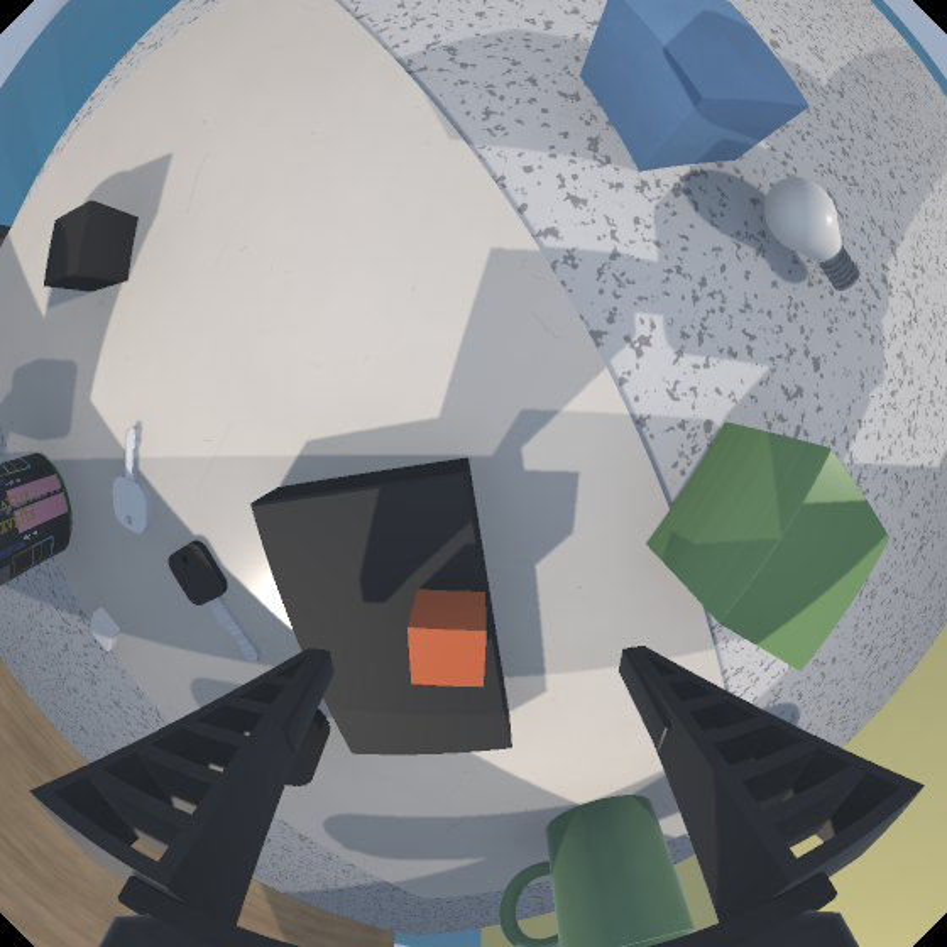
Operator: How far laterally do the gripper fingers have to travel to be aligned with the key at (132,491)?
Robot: Left: 0.137 m
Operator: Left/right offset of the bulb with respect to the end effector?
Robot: Right: 0.108 m
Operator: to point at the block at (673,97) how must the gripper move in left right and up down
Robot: Right: 0.052 m, up: 0.151 m
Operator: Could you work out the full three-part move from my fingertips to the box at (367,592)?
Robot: Left: 0.031 m, up: 0.013 m, forward: 0.017 m
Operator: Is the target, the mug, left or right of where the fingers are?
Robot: Right
